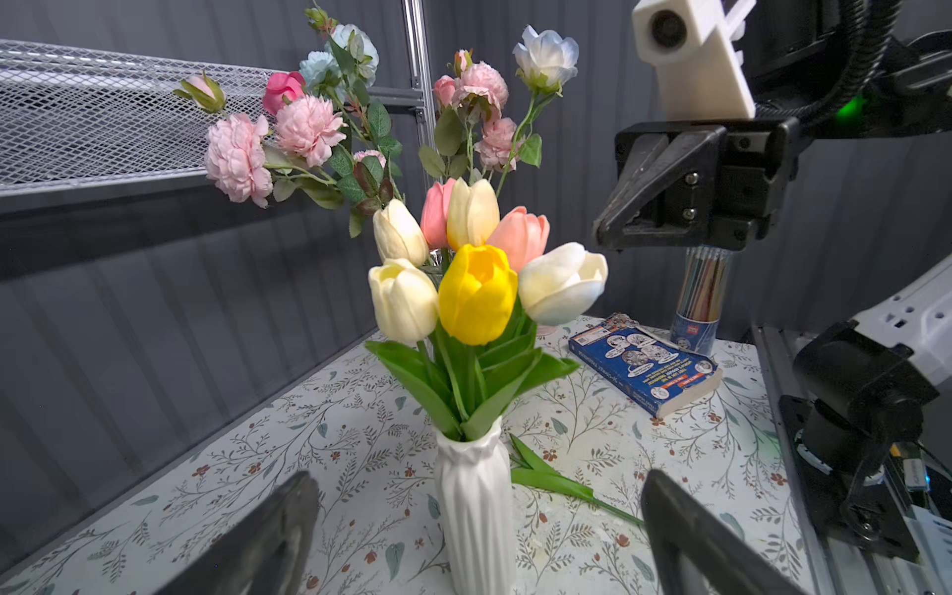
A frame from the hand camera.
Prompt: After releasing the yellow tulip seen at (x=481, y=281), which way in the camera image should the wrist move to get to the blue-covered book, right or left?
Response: right

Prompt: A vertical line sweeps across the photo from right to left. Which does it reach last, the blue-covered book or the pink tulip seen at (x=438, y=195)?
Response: the pink tulip

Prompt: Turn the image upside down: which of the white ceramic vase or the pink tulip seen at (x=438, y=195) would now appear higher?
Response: the white ceramic vase

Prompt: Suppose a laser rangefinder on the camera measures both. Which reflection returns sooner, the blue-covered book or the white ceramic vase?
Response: the white ceramic vase

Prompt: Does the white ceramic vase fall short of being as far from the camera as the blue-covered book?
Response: yes

